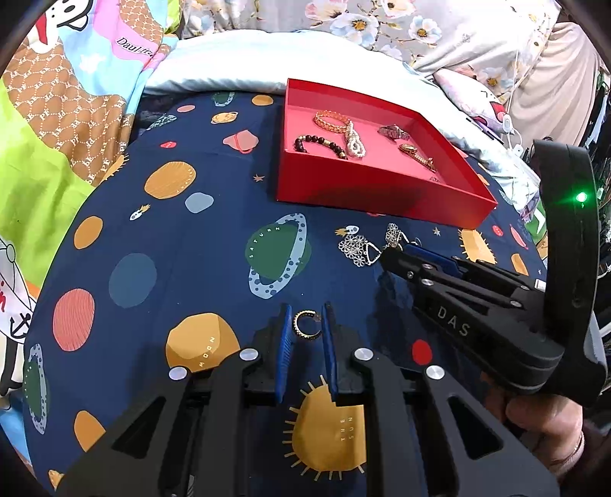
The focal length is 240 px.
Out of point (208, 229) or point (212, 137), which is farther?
point (212, 137)

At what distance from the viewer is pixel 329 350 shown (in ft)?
0.275

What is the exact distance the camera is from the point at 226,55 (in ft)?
1.244

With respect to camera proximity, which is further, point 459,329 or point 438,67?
point 438,67

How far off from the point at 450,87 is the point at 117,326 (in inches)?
51.02

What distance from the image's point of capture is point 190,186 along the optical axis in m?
0.188

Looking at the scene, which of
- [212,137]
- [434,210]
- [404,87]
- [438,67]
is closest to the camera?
[434,210]

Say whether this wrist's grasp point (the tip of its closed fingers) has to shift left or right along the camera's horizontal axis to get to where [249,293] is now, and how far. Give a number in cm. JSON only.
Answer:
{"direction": "left", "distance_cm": 3.6}

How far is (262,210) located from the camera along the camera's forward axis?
0.187 meters

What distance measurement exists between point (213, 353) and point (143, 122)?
0.492 meters

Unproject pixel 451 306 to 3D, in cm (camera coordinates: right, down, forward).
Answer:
(6.4, 2.5, 8.6)

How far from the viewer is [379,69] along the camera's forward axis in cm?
67.5

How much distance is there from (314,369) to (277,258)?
0.260ft

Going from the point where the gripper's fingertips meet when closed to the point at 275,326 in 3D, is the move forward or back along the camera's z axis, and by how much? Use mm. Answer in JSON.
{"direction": "back", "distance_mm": 30}

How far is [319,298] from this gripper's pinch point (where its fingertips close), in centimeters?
2.5

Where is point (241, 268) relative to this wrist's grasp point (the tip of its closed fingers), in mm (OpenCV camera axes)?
(-43, -21, 24)

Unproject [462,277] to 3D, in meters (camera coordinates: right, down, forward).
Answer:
(0.110, 0.020, 0.138)

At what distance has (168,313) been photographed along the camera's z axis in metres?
0.124

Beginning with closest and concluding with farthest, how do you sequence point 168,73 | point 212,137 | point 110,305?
point 110,305, point 212,137, point 168,73

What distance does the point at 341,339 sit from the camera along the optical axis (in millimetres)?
89

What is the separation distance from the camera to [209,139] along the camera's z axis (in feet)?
0.778

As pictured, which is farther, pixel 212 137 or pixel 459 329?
pixel 212 137

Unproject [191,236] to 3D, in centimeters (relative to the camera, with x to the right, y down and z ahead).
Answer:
(-8.5, -0.9, 16.0)

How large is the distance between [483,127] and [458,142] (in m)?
0.606

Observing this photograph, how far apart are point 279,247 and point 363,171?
86 millimetres

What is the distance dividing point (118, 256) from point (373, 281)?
0.195 m

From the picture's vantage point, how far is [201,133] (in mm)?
243
